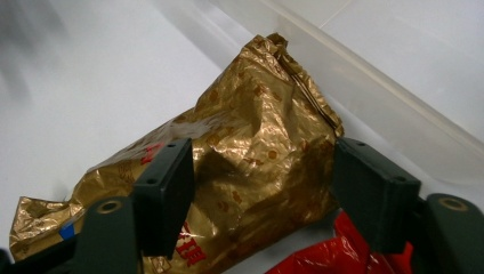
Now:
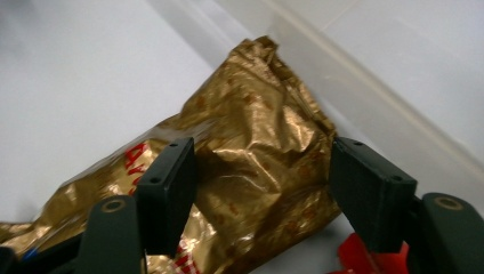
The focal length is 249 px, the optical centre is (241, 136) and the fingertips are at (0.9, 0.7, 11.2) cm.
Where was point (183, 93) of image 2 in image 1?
[194, 92]
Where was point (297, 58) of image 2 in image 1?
[302, 56]
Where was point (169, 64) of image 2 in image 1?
[182, 67]
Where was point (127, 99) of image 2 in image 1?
[144, 99]
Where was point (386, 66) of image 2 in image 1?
[385, 59]
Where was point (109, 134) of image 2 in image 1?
[128, 129]
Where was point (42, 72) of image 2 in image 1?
[70, 77]
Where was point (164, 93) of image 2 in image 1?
[178, 92]
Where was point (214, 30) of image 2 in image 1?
[221, 35]
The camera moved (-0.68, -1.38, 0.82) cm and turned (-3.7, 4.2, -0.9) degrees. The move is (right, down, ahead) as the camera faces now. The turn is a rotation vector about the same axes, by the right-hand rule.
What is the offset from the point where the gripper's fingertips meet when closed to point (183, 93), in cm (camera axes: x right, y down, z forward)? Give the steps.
Match in image 1: (194, 92)
Lens distortion: small
With the camera's turn undone = (194, 92) rotated by (3.7, -4.2, 0.9) degrees = (175, 73)
Disparity in y = 73 − 93 = -20 px
Pixels from centre = 73 − 136 = -63 px
Depth = (focal length × move down − pixels from centre × move ahead) ÷ disparity = (249 × (-1.38) − (-63) × 0.82) ÷ (-20) = (-343.62 − (-51.66)) ÷ (-20) = -291.96 ÷ (-20) = 14.6 cm
Right of the camera = (x − centre x) × depth ÷ focal length = (183 − 241) × 14.6 ÷ 249 = -3.4 cm
Down from the camera = (y − centre y) × depth ÷ focal length = (93 − 136) × 14.6 ÷ 249 = -2.5 cm
From the fingertips = (right, down, depth) − fingertips = (-3.4, -2.5, 14.6) − (0.9, 0.7, 11.2) = (-4.3, -3.2, 3.4) cm
Between the fingers? no
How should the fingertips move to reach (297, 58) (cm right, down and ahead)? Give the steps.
Match in image 1: (302, 56)
Lens distortion: small
With the camera's turn undone = (302, 56) rotated by (3.7, -4.2, 0.9) degrees = (285, 40)
Disparity in y = 40 − 58 = -18 px
Pixels from centre = 40 − 136 = -96 px
Depth = (focal length × move down − pixels from centre × move ahead) ÷ disparity = (249 × (-1.38) − (-96) × 0.82) ÷ (-18) = (-343.62 − (-78.72)) ÷ (-18) = -264.9 ÷ (-18) = 14.7 cm
Right of the camera = (x − centre x) × depth ÷ focal length = (297 − 241) × 14.7 ÷ 249 = 3.3 cm
Down from the camera = (y − centre y) × depth ÷ focal length = (58 − 136) × 14.7 ÷ 249 = -4.6 cm
From the fingertips = (right, down, depth) − fingertips = (3.3, -4.6, 14.7) − (0.9, 0.7, 11.2) = (2.4, -5.3, 3.5) cm
Between the fingers? no
